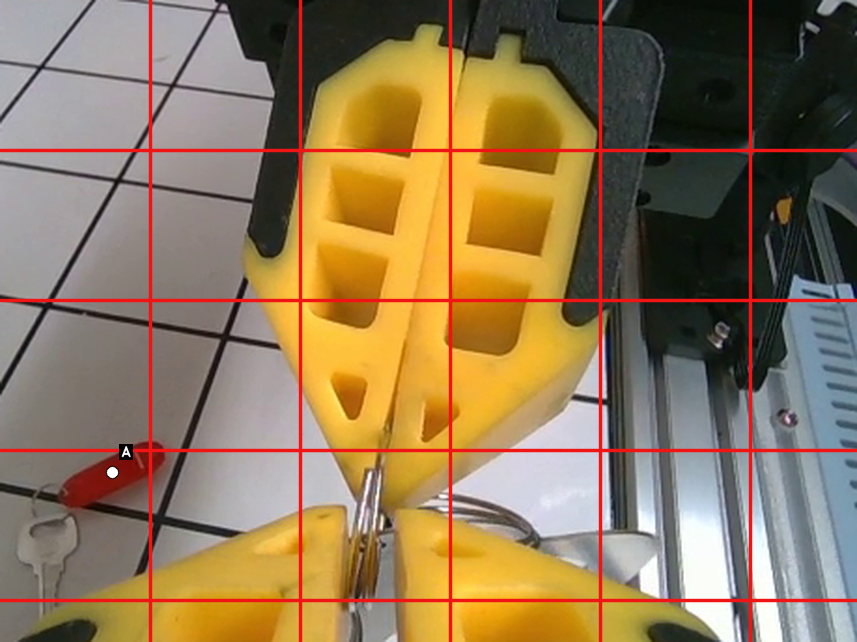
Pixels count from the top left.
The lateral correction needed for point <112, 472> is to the left.
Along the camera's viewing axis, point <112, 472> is 13.1in out.
